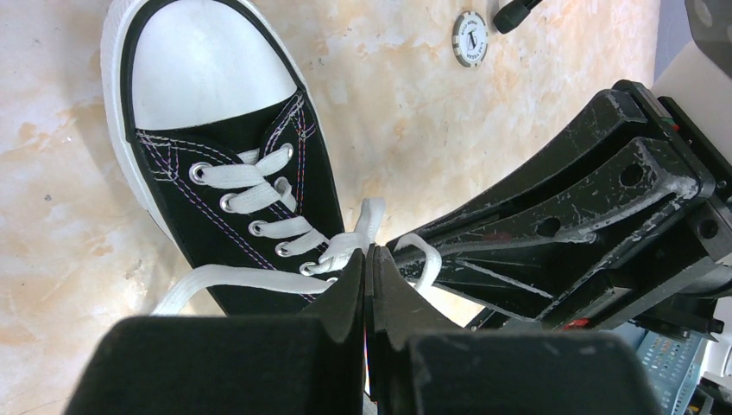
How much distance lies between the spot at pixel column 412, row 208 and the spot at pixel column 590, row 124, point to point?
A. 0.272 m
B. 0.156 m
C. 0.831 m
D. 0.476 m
B
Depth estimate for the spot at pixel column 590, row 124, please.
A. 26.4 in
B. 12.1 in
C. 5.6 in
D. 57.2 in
C
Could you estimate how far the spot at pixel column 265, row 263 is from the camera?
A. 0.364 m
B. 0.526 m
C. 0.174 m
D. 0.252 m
C
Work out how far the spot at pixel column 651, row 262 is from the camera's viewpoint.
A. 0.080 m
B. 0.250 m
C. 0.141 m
C
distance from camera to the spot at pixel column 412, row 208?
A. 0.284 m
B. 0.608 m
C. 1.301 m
A
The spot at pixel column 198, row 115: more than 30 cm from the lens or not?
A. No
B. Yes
A
